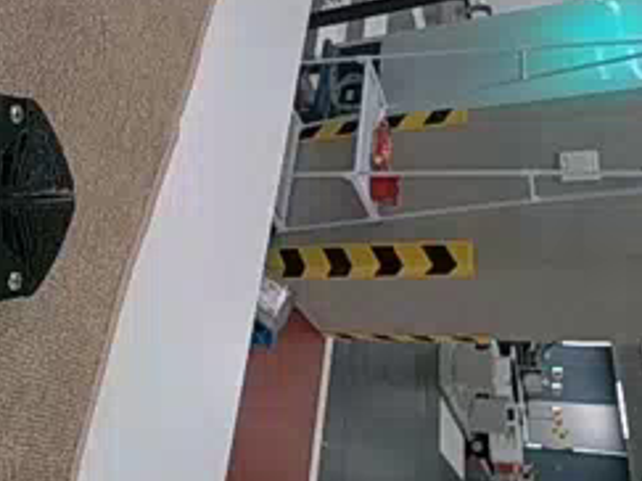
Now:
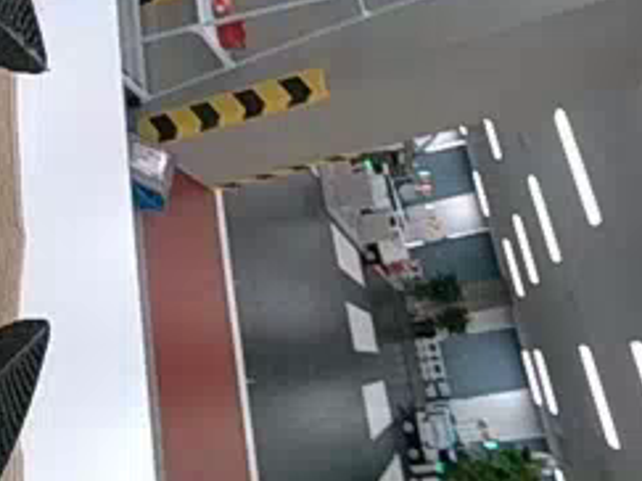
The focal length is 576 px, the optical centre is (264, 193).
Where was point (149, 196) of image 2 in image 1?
[259, 331]
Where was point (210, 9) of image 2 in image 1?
[367, 158]
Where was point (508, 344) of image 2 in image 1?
out of view
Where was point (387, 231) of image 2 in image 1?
[502, 423]
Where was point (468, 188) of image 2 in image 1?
[608, 400]
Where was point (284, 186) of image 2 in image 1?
[399, 348]
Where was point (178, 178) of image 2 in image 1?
[293, 317]
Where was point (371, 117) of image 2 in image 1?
[517, 307]
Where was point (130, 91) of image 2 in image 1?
[269, 218]
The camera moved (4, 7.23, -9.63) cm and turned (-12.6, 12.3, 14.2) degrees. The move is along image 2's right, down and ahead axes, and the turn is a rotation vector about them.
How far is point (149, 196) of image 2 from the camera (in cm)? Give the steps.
Same point in image 1: (259, 331)
Lens distortion: small
With the camera's turn undone = (259, 331) rotated by (12.6, -12.3, -14.2) degrees = (154, 216)
Disparity in y = 216 - 196 = 20 px
Pixels from centre = 216 - 193 = 23 px
Depth = (focal length × move down - pixels from centre × move ahead) / disparity = (576 × 7.23 - 23 × (-9.63)) / 20 = (4164.48 - (-221.49)) / 20 = 4385.97 / 20 = 219.3 cm
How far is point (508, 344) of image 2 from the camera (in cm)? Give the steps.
Same point in image 1: out of view, so can't triangulate
Estimated depth ≈ 1344.9 cm
